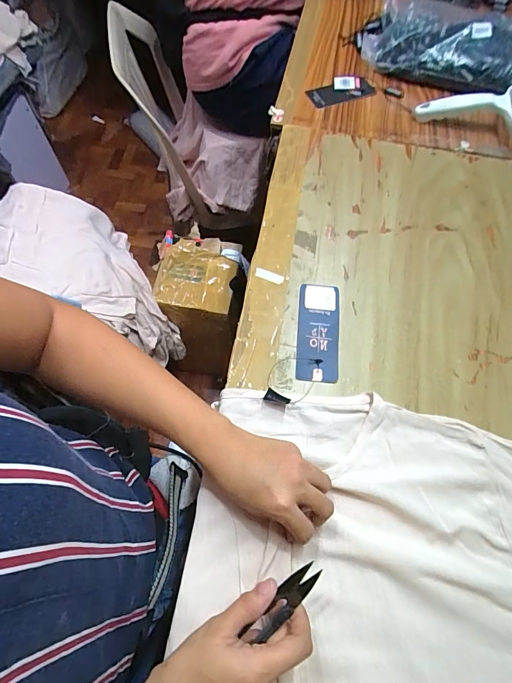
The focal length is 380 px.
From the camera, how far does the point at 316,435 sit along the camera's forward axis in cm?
36.9

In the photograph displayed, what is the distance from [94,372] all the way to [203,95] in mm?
876

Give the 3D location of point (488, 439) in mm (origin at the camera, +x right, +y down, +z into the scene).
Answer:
(232, 98, 364)

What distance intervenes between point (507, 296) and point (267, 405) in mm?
322

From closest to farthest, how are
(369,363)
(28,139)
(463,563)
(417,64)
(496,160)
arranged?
1. (463,563)
2. (369,363)
3. (496,160)
4. (417,64)
5. (28,139)

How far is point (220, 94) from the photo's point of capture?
35.53 inches

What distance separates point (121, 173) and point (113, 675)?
1.88 metres

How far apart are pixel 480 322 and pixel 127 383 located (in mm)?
388

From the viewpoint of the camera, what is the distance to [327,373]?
40.0 cm

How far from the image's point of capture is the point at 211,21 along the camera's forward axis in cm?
79.4

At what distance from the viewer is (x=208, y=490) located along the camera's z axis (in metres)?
0.34

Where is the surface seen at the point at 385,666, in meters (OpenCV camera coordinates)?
(0.104, 0.261, 0.282)

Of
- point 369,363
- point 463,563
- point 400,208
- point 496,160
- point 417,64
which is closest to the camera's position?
point 463,563

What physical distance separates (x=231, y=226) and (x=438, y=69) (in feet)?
2.14

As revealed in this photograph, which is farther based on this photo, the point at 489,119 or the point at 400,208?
the point at 489,119

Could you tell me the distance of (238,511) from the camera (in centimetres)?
33.2

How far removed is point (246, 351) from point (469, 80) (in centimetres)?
58.6

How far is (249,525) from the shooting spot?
0.33 metres

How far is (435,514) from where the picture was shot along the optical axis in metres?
0.33

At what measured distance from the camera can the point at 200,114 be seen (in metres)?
1.01

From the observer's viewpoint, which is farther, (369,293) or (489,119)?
(489,119)

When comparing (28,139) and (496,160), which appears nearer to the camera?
(496,160)

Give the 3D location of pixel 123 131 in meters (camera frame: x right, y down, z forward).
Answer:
(-0.644, -1.017, 1.927)
